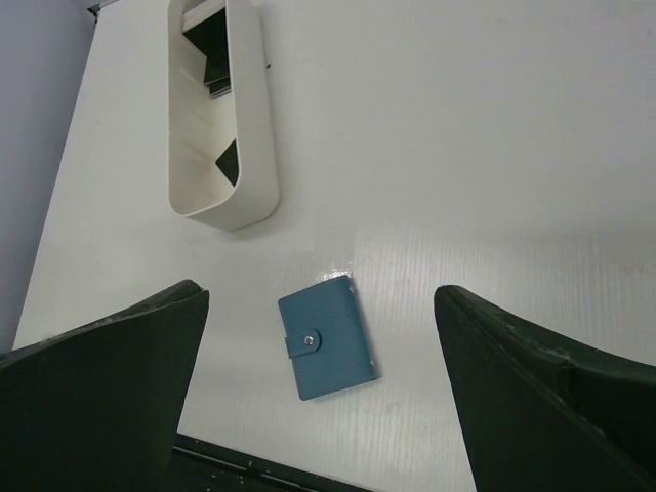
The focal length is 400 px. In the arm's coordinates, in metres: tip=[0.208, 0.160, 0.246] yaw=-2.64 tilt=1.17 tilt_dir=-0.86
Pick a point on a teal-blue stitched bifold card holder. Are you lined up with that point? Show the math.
Teal-blue stitched bifold card holder: pixel (326, 340)
Where the gripper would land if lowered vertically: (443, 329)
Gap right in the image ≈ -0.108 m
Gap up in the image ≈ -0.009 m
Image right, in the arm's axes = (cos(yaw), sin(yaw)) = (cos(-2.64), sin(-2.64)) = (-0.877, -0.481)
Image up, in the arm's axes = (-sin(yaw), cos(yaw)) = (0.481, -0.877)
Move = gap right * image right + gap up * image up = -0.108 * (-0.877, -0.481) + (-0.009) * (0.481, -0.877) = (0.090, 0.060) m
Target = tip + move = (0.208, 0.160) + (0.090, 0.060) = (0.298, 0.220) m
Distance to move = sqrt(0.090^2 + 0.060^2) = 0.108 m
Lined up (within 0.02 m)? 0.108 >= 0.02, so no
